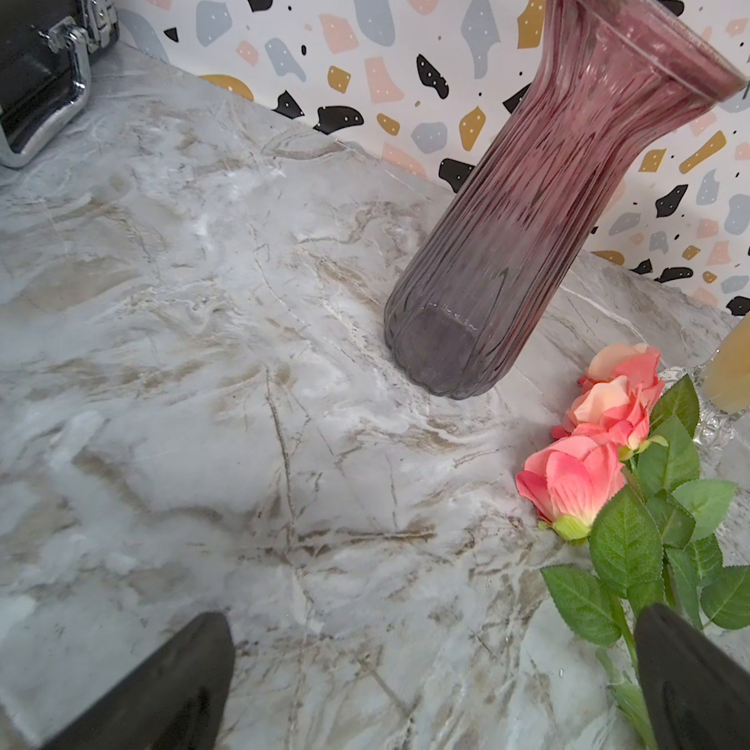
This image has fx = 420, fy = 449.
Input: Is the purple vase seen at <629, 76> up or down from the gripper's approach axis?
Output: up
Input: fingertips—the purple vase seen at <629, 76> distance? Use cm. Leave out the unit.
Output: 19.5
